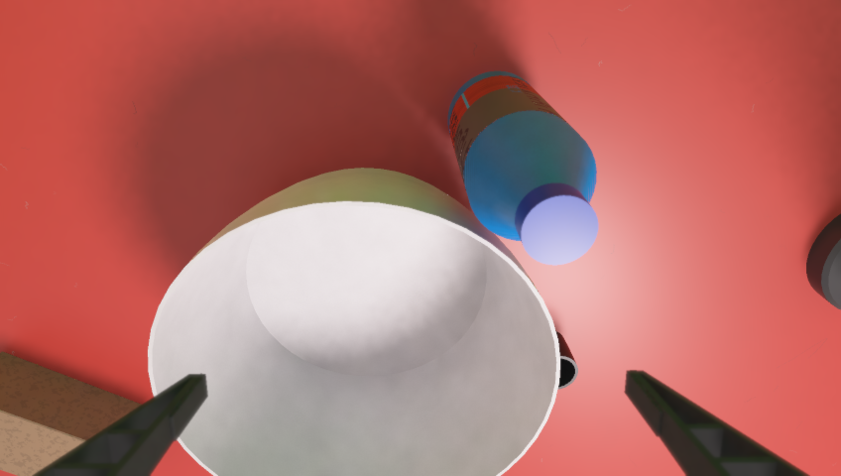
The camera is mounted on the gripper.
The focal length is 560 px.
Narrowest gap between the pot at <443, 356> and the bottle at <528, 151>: 5 mm
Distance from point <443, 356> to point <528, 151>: 243 mm
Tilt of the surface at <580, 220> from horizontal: 0°
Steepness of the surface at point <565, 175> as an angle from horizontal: 62°
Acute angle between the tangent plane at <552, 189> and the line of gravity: 0°
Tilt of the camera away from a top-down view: 27°
